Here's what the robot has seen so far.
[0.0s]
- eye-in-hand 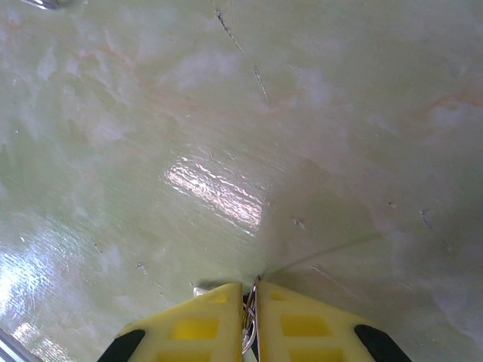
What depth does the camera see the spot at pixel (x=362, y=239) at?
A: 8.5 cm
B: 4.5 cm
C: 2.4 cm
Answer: A
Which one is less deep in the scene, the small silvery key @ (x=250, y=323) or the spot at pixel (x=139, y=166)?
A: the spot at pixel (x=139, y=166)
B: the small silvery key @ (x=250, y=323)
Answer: B
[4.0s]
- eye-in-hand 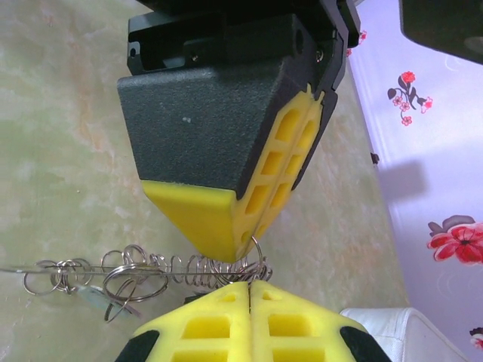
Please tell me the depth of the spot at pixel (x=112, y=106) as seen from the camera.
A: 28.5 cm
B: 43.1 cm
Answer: A
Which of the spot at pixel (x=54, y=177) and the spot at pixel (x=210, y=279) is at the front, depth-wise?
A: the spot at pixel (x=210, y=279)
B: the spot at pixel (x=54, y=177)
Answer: B
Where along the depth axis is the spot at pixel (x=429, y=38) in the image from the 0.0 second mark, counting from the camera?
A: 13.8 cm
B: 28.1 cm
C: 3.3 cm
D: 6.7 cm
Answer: D
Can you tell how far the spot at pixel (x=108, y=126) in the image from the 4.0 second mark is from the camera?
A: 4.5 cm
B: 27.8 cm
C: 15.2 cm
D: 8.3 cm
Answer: B
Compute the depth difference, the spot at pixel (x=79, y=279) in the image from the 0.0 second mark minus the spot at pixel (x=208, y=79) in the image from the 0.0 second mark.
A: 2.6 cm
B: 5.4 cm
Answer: B
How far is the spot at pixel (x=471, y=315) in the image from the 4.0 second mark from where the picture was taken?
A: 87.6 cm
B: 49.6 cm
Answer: B
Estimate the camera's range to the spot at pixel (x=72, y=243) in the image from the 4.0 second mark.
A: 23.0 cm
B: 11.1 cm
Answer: A
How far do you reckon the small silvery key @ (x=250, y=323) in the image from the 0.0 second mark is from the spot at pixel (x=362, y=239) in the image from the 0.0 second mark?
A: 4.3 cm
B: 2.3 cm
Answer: A
